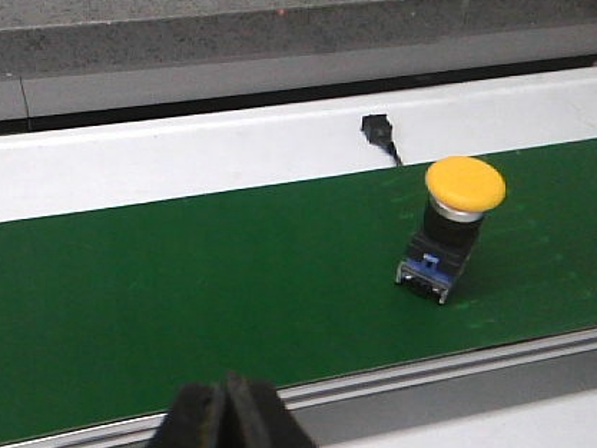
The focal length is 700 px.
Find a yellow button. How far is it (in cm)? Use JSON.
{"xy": [466, 183], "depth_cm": 33.9}
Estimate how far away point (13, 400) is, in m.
0.34
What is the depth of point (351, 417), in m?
0.42
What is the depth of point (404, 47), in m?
0.62
